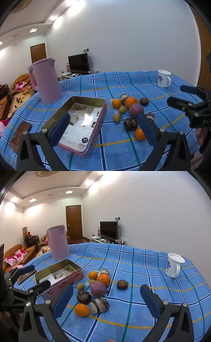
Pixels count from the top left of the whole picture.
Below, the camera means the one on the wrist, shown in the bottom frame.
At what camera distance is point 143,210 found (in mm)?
1157

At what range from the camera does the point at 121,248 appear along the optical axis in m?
0.49

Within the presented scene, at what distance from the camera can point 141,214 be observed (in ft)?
4.02

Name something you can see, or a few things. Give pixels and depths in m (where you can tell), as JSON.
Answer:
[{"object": "similar chunk", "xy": [105, 272], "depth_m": 0.306}, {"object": "purple round fruit", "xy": [98, 288], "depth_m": 0.218}, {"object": "printed card", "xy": [97, 272]}, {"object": "cut brownish chunk", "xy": [100, 305], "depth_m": 0.180}, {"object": "tin", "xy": [79, 271], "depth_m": 0.298}, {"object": "blue checked cloth", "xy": [132, 309], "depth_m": 0.193}]

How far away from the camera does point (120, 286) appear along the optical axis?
0.26m

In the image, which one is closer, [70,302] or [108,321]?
[108,321]

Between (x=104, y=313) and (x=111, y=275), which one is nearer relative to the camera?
(x=104, y=313)

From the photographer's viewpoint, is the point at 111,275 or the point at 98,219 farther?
the point at 98,219

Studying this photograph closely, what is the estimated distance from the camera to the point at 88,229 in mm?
3538

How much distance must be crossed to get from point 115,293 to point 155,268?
0.892 feet

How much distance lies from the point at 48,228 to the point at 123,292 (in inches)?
21.51

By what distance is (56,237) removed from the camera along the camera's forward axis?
16.44 inches

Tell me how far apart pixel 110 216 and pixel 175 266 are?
2.17m

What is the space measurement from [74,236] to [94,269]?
4.37m

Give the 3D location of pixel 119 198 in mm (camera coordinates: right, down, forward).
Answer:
(315, -1530, 1490)

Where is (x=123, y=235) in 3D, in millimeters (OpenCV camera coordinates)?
(396, -626, 1828)

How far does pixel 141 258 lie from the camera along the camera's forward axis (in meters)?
0.42

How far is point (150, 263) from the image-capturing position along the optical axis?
402 millimetres
